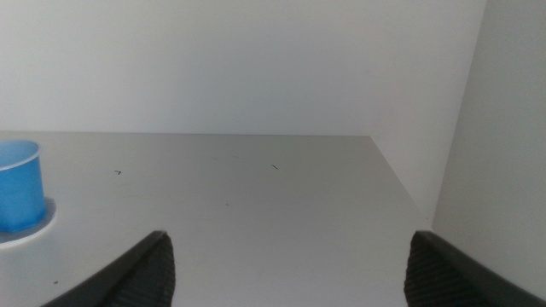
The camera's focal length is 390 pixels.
From this vantage point, how far off is the cup seen at column 18, row 184? Use m. Just the number.
0.381
Lateral shift needed to align the end effector with the cup seen at column 18, row 184? Use m.
left by 0.258
